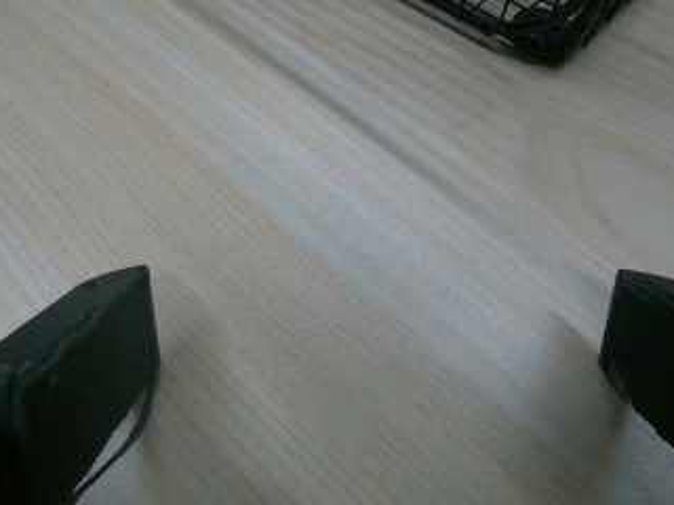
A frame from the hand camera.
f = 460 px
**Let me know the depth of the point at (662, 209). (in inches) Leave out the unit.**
4.5

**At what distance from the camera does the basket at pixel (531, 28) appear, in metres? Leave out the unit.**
0.129

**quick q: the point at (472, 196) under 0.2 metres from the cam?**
yes

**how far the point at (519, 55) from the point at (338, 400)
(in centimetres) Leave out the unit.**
11.6

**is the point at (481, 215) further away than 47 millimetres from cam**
yes

